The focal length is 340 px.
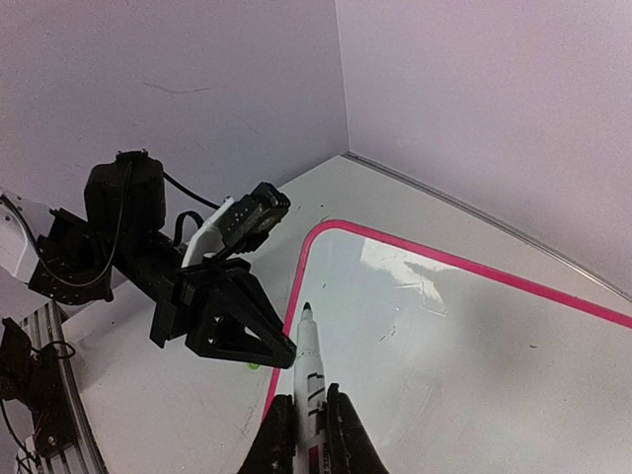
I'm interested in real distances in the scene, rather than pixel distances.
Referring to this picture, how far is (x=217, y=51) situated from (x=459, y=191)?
530mm

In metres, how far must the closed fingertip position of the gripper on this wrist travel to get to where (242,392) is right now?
0.342

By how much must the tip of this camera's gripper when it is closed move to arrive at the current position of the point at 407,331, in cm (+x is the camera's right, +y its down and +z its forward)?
(5.9, 0.7, 10.6)

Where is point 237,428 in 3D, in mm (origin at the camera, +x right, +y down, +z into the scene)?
(-85, 226, 356)

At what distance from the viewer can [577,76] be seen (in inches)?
13.32

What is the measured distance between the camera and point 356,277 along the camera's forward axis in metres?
0.216

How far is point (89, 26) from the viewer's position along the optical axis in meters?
0.362

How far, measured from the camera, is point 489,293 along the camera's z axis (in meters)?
0.173

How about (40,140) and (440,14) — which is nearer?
(40,140)

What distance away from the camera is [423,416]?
0.195 m

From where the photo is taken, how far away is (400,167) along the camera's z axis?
74.2cm

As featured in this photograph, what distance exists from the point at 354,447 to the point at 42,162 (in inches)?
22.44

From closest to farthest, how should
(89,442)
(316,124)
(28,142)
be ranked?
1. (89,442)
2. (28,142)
3. (316,124)

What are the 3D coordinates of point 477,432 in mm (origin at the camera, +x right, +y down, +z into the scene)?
(108, 124, 176)

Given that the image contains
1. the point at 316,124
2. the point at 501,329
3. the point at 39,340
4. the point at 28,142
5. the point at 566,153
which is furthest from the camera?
the point at 316,124

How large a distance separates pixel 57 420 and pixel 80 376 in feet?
0.290

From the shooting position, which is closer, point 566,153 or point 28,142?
point 28,142

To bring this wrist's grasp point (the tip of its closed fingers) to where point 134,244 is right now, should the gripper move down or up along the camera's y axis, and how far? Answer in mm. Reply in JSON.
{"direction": "up", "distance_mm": 46}

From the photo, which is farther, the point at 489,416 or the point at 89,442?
the point at 89,442

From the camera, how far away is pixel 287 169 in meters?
0.759

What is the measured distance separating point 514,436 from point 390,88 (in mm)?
648

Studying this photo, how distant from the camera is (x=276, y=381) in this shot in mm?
255

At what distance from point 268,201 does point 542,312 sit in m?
0.190

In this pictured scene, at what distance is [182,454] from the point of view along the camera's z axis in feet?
1.091

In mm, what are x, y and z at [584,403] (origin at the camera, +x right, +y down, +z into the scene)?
(164, 99, 140)

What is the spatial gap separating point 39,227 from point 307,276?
0.247 m

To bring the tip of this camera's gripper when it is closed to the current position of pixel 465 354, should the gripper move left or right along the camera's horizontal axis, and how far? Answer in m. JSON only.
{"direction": "right", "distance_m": 0.091}
